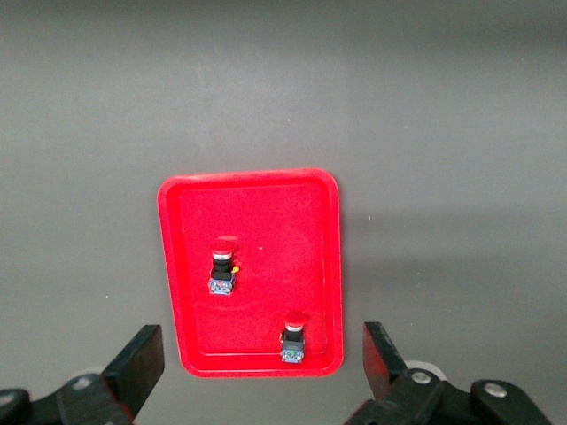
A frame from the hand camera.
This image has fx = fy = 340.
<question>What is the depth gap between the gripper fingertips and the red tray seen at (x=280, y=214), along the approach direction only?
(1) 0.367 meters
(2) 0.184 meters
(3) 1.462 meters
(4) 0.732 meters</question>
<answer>(1) 0.367 meters</answer>
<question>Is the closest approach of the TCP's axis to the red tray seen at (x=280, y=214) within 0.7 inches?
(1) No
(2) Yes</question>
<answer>(1) No</answer>
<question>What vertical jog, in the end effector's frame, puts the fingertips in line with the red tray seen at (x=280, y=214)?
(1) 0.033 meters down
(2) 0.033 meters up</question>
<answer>(2) 0.033 meters up</answer>
